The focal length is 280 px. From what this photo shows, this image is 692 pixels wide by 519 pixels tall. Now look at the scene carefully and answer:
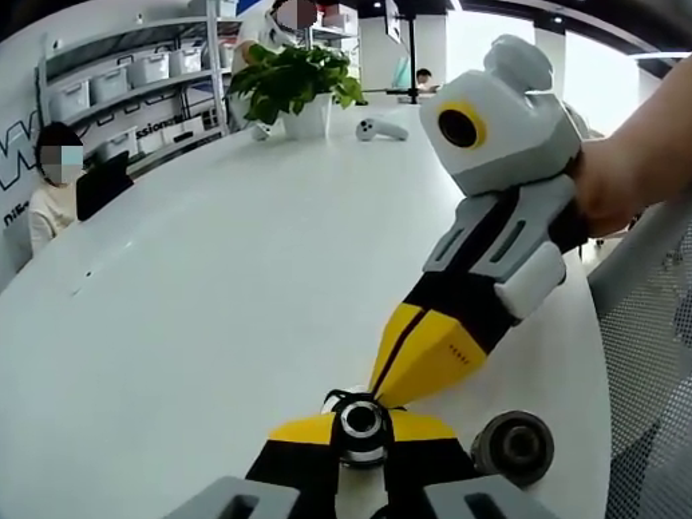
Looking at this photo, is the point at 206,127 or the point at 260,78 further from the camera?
the point at 206,127

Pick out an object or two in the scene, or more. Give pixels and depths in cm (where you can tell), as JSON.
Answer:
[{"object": "small metal wheel", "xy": [362, 422], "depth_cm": 10.9}, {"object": "person", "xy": [58, 187]}, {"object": "black rubber ring", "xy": [340, 396]}]

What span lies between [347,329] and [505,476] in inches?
5.28

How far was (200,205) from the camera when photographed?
1.406 feet

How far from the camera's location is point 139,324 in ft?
0.688

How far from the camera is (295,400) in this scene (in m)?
0.147

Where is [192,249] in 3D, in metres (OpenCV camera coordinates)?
(-0.186, -0.016, 0.306)

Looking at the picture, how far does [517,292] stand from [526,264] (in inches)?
0.45

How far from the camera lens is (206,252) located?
296mm

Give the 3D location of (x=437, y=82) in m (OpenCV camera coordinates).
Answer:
(1.434, -3.057, 3.950)

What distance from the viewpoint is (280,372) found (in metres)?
0.163

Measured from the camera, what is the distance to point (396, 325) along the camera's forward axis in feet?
0.419

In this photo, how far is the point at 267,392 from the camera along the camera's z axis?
0.498 feet

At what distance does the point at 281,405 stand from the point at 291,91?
0.710m

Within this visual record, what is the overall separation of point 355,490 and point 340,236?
9.00 inches

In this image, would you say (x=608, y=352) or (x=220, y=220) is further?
(x=220, y=220)

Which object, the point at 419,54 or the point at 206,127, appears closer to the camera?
the point at 206,127

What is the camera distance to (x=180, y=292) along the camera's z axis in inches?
9.50
